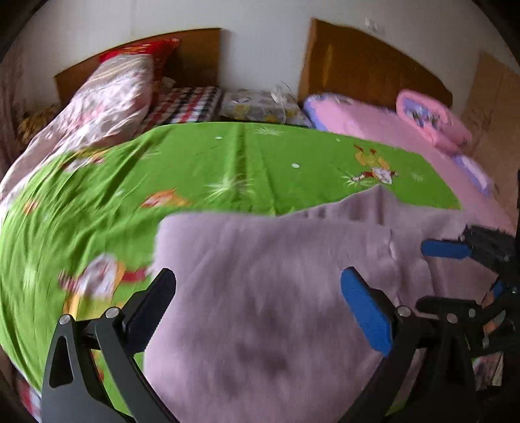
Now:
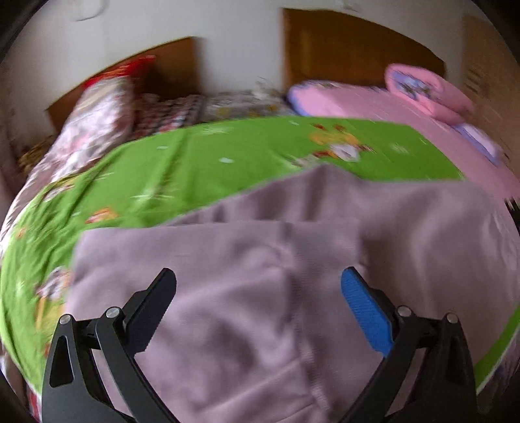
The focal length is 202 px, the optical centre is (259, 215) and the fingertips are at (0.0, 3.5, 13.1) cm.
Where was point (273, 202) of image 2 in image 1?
[358, 211]
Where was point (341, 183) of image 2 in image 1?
[392, 202]
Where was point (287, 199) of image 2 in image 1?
[365, 210]
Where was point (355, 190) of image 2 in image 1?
[401, 209]
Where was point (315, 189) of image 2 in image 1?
[379, 204]
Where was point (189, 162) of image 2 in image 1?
[261, 160]
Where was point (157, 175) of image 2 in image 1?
[230, 167]
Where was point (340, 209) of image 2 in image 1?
[394, 222]
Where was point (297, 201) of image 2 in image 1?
[371, 213]
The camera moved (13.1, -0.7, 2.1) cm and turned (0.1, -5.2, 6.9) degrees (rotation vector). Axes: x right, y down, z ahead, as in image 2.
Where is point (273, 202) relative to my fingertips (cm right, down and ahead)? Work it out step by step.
In image 1: (358, 211)
Lens distortion: small
Corrected for the turn = (358, 211) rotated by (-0.1, 5.2, -6.9) degrees = (381, 198)
Shift in x = 381 - 273 = 108 px
Pixels from centre = 381 - 259 = 122 px
Depth = (focal length · move right - pixels from centre · move ahead) / shift = (202 · 13.1 - 122 · 2.1) / 108 = (2646.2 - 256.2) / 108 = 2390 / 108 = 22.1 cm
Right of the camera = (x - centre x) · depth / focal length = (273 - 259) · 22.1 / 202 = 1.5 cm
Down from the camera = (y - centre y) · depth / focal length = (202 - 215) · 22.1 / 202 = -1.4 cm
From the fingertips = (right, down, depth) - fingertips = (1.5, -1.4, 22.1) - (0.0, 3.5, 13.1) = (1.5, -4.9, 9.0) cm
Between the fingers? no
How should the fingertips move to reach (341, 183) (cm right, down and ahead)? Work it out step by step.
In image 1: (392, 202)
Lens distortion: too large to triangulate
Estimated depth ≈ 23.6 cm
Right of the camera ≈ 10.3 cm
Down from the camera ≈ -4.0 cm
From the fingertips = (right, down, depth) - fingertips = (10.3, -4.0, 23.6) - (0.0, 3.5, 13.1) = (10.3, -7.5, 10.5) cm
Between the fingers? no
